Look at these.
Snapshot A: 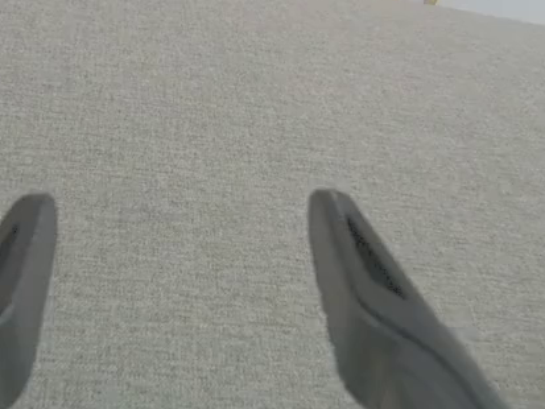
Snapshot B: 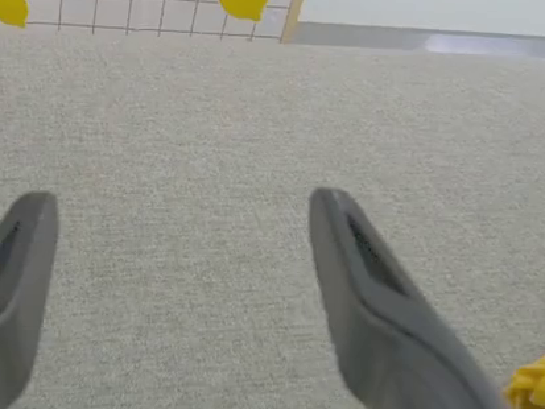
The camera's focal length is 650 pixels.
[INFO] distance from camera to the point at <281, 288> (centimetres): 24.9
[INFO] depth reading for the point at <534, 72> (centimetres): 51.5
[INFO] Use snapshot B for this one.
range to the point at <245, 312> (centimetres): 23.5
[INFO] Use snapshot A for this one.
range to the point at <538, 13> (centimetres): 126.0
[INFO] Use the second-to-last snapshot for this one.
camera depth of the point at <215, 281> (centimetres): 21.8
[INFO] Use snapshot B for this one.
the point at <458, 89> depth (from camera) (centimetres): 44.6
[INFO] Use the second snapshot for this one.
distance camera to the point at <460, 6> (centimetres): 132.2
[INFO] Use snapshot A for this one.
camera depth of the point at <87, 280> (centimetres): 20.4
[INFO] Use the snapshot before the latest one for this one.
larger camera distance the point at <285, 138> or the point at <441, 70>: point at <441, 70>
